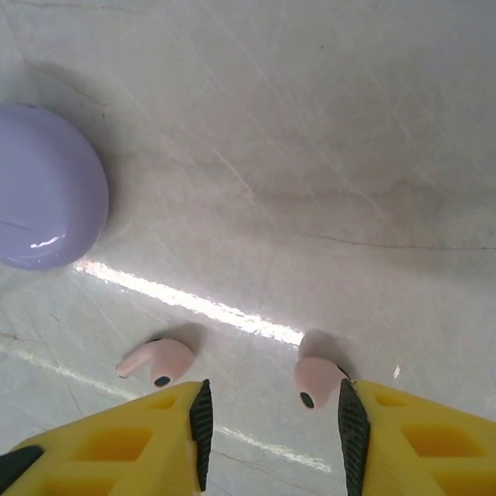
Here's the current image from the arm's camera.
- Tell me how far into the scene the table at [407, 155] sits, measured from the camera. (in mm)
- 106 mm from the camera.
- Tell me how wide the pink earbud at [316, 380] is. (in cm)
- 1.6 cm wide.
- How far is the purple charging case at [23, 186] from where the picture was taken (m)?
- Close to 0.109 m.
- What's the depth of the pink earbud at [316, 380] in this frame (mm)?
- Maybe 124 mm.
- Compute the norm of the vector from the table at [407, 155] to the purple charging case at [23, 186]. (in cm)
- It comes to 10.3 cm.
